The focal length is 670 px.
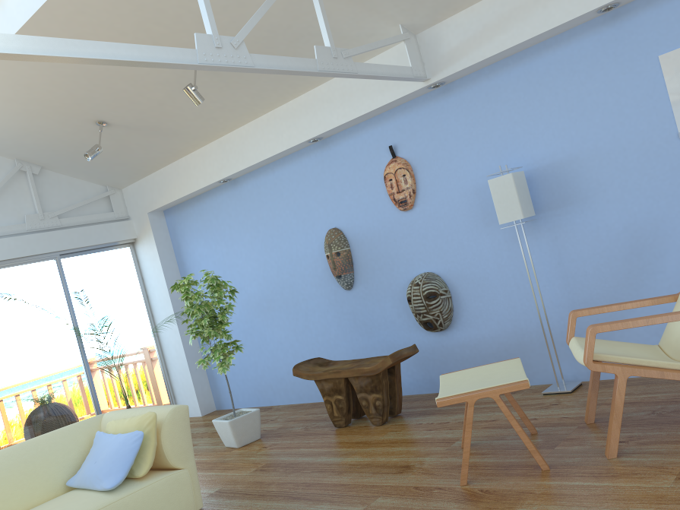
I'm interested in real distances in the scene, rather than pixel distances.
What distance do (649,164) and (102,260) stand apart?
526 cm

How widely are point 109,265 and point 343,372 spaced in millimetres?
3372

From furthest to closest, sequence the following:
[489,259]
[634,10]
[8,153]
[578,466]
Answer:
1. [8,153]
2. [489,259]
3. [634,10]
4. [578,466]

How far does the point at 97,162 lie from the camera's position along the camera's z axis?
6565 millimetres

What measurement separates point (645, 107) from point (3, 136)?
17.1 ft

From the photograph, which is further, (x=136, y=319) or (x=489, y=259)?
(x=136, y=319)

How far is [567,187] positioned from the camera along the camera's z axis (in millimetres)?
4354

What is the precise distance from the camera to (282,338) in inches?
248

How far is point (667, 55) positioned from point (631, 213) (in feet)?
3.00

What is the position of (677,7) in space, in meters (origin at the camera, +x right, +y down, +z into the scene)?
(1.87, -1.37, 3.80)

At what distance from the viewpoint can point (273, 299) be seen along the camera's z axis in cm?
628

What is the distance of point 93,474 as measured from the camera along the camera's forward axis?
3479mm

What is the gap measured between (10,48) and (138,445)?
2.03 meters

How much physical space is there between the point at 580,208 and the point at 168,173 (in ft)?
13.2

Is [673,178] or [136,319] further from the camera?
[136,319]

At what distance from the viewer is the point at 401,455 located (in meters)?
3.92

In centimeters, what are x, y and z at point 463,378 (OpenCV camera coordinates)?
(67, 67, 363)

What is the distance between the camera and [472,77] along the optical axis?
15.3 feet

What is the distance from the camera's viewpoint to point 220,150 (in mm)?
6117

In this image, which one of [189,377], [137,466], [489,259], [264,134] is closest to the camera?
[137,466]

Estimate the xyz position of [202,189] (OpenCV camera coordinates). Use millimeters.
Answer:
(-1323, -628, 6469)

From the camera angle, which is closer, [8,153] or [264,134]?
[264,134]

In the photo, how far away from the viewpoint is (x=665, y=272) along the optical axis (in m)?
4.06
